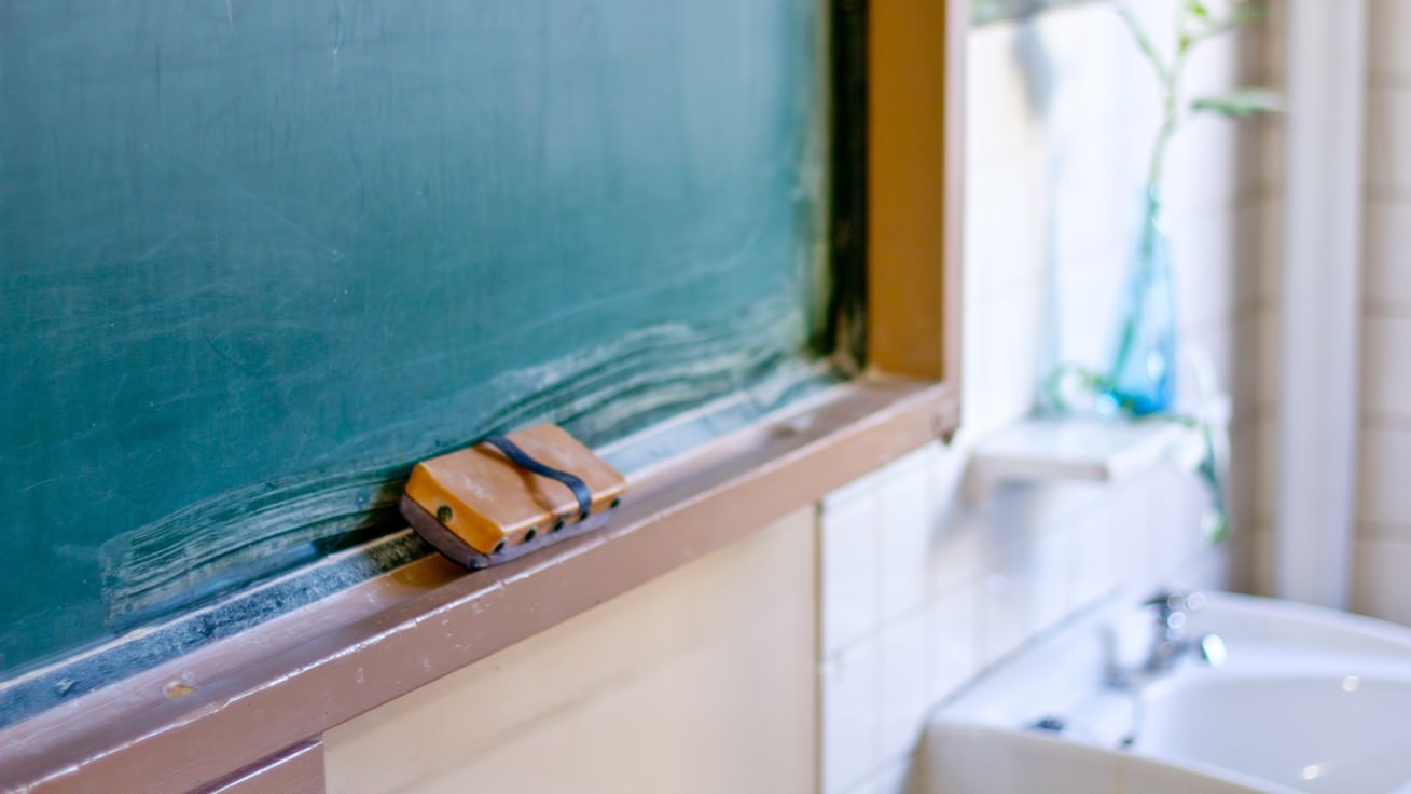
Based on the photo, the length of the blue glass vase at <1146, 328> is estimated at 0.2 metres.
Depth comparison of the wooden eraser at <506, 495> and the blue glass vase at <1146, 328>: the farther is the blue glass vase.
